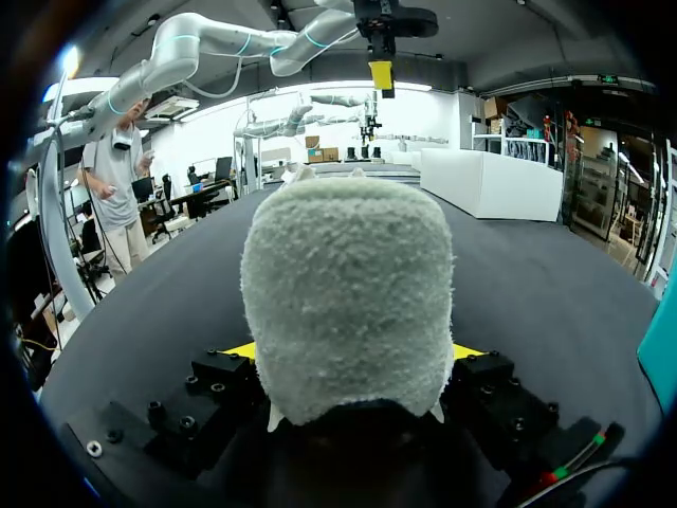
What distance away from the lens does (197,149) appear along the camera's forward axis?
3881mm

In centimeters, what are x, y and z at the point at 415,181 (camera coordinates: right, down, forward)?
(24.6, -32.0, 83.8)

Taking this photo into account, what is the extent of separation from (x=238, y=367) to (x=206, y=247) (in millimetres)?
332

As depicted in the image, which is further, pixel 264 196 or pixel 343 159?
pixel 343 159

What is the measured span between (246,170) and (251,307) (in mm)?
2275

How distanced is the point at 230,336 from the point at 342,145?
176.93 inches

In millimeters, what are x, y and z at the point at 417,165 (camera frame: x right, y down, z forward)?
(459, -693, 1473)

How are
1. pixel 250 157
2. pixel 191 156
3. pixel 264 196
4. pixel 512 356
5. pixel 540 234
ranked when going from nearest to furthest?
pixel 512 356, pixel 540 234, pixel 264 196, pixel 250 157, pixel 191 156

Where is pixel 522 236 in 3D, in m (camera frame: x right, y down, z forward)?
(0.307, -0.044, 0.321)

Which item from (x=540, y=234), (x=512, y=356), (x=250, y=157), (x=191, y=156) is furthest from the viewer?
(x=191, y=156)

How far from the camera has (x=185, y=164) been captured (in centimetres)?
394.1

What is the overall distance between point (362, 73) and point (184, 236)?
4.987 m

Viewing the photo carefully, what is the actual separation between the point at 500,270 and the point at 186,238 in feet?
1.813

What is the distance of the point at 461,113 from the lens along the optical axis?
3.721 m

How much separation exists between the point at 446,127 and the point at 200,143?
5.758m

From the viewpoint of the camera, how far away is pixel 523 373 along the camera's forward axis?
104 millimetres

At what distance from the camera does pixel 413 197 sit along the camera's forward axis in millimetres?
54

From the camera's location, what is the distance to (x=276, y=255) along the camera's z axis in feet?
0.180

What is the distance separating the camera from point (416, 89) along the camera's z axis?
3705mm

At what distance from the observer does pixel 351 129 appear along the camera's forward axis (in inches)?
151.24

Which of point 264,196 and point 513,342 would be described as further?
point 264,196

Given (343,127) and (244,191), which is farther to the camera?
(343,127)

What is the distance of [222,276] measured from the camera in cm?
23.2
